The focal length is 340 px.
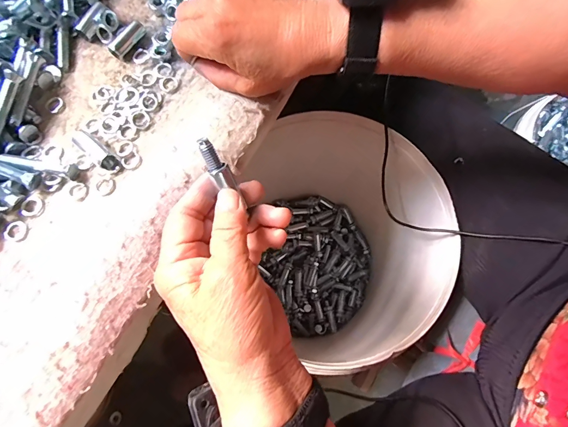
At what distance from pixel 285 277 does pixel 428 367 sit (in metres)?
0.283

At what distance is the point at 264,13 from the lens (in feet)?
0.749

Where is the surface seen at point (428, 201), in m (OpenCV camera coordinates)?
(0.192, -0.016, 0.459)

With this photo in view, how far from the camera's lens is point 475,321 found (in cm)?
41.3

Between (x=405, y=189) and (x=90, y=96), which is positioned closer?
(x=90, y=96)

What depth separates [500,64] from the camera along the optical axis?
23.0cm

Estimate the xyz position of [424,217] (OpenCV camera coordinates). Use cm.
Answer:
(19.5, 0.6, 47.8)

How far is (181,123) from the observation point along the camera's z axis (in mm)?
270

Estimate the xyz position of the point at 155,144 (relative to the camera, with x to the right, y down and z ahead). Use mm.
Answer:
(-98, -52, 264)

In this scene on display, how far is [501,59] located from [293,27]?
0.139 m

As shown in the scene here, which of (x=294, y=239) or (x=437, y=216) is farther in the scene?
(x=294, y=239)

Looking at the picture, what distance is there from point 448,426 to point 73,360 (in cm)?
30.3

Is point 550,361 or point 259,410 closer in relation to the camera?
point 259,410

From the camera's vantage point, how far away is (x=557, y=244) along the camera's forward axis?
0.344m

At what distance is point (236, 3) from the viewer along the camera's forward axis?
0.225 m

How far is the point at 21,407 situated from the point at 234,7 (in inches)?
10.97

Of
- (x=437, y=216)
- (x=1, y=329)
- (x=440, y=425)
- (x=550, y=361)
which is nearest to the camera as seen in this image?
(x=1, y=329)

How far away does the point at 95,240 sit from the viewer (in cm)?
23.5

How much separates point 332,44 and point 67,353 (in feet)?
0.861

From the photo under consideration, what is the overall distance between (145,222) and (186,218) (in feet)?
0.156

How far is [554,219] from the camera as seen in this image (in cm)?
36.8

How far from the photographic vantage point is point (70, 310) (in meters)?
0.220

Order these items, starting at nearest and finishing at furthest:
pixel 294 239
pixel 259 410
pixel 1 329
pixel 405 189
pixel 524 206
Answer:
pixel 259 410
pixel 1 329
pixel 524 206
pixel 405 189
pixel 294 239
